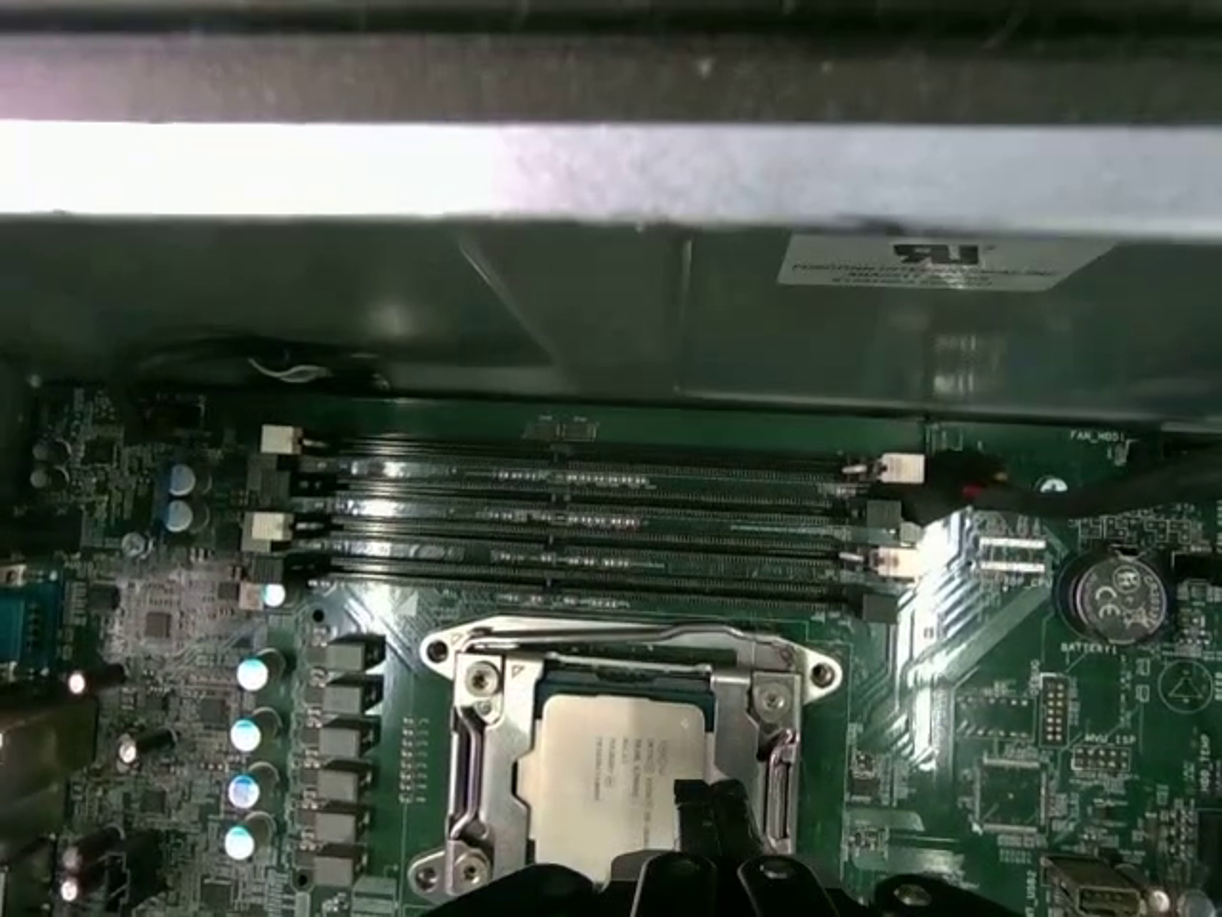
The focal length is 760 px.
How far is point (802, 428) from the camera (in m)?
0.183
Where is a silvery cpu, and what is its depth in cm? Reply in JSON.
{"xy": [600, 776], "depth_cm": 17.7}
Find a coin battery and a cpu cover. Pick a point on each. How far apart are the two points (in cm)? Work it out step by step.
Coin battery: pixel (1116, 591), depth ≈ 17.2 cm
Cpu cover: pixel (629, 661), depth ≈ 18.0 cm
Difference across the image ≈ 11.3 cm
Depth difference = 18.0 - 17.2 = 0.8 cm
Total distance = sqrt(difference across the image^2 + depth difference^2) = sqrt(11.3^2 + 0.8^2) = 11.3 cm
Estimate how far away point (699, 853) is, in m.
0.118
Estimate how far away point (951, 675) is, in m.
0.180
